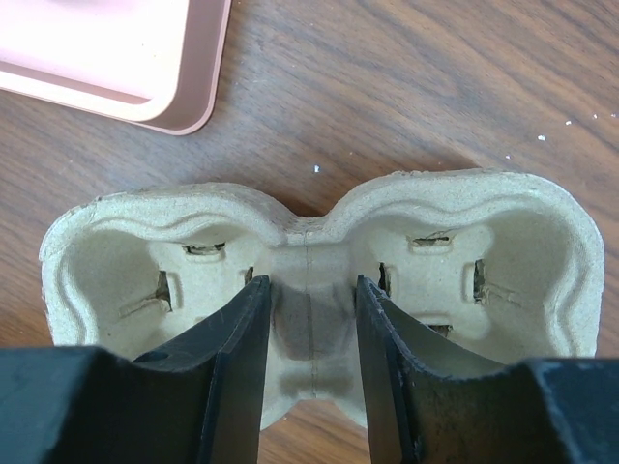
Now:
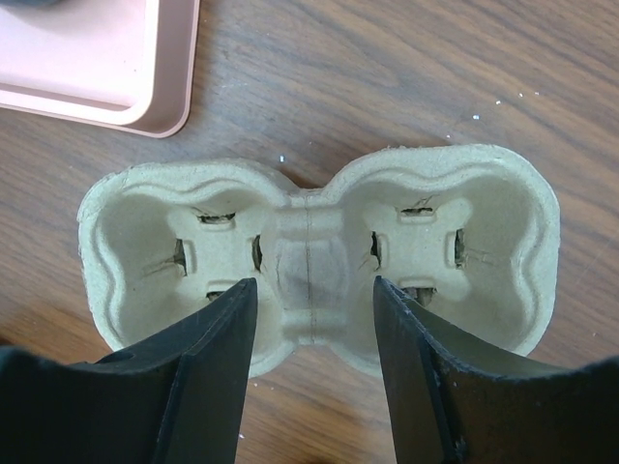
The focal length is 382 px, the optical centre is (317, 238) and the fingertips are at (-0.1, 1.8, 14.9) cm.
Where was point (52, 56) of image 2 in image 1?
[55, 31]
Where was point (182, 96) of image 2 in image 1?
[206, 90]
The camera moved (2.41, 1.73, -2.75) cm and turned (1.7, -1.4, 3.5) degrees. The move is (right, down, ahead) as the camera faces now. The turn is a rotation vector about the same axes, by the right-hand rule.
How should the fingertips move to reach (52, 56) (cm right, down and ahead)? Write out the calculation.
In image 1: (55, 31)
Lens distortion: small
Without the rotation = (55, 31) rotated by (-1.7, 1.4, -3.5) degrees = (61, 64)
Parallax in x = 61 - 52 = 9 px, too small to triangulate
Depth by eye ≈ 21.4 cm
Right of the camera ≈ -15.1 cm
Down from the camera ≈ -10.3 cm
Offset = (right, down, depth) - fingertips = (-15.1, -10.3, 21.4) - (-0.1, 1.8, 14.9) = (-15.0, -12.1, 6.5) cm
If I closed now, would that point be between the fingertips? no
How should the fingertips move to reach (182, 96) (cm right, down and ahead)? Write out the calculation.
In image 1: (206, 90)
Lens distortion: small
Without the rotation = (206, 90) rotated by (-1.7, 1.4, -3.5) degrees = (209, 110)
Parallax in x = 209 - 182 = 27 px
Pixels from centre = 209 - 317 = -108 px
Depth = (focal length * move right - pixels from centre * move ahead) / parallax = (382 * 2.41 - (-108) * (-2.75)) / 27 = (920.62 - 297) / 27 = 623.62 / 27 = 23.1 cm
Right of the camera = (x - centre x) * depth / focal length = (182 - 317) * 23.1 / 382 = -8.2 cm
Down from the camera = (y - centre y) * depth / focal length = (96 - 238) * 23.1 / 382 = -8.6 cm
Offset = (right, down, depth) - fingertips = (-8.2, -8.6, 23.1) - (-0.1, 1.8, 14.9) = (-8.1, -10.4, 8.2) cm
If I closed now, would that point be between the fingertips? no
